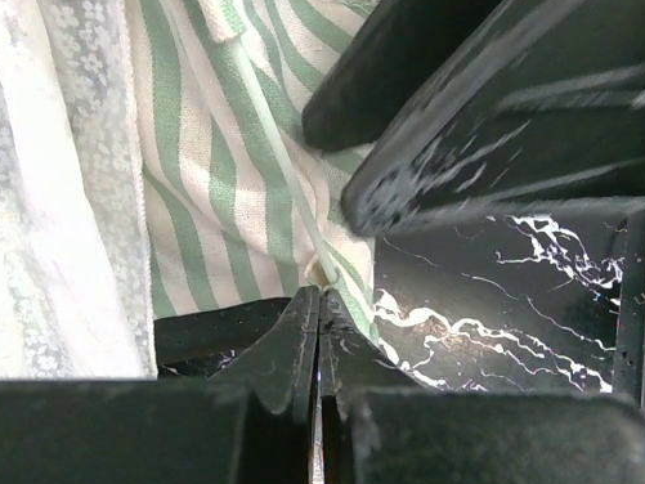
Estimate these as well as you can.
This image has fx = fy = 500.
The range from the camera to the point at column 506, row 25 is 0.085 meters.
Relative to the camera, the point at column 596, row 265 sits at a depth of 0.468 meters.
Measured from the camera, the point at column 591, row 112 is 0.097 meters away.
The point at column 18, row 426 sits 0.033 meters from the camera.
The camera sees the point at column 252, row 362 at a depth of 0.089 meters.
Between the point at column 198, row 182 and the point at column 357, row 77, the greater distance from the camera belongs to the point at column 198, row 182.
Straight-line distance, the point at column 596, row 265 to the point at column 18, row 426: 0.516 meters.
